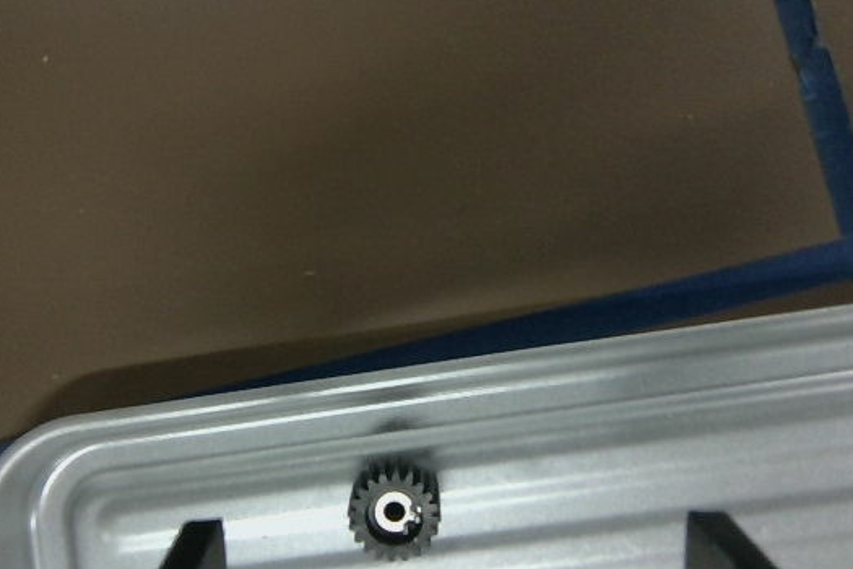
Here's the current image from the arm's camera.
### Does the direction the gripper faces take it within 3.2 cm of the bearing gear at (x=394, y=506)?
Yes

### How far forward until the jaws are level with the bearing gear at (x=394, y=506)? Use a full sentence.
Projected onto the approach axis, the distance from the fingertips to the bearing gear at (x=394, y=506) comes to 0.023 m.

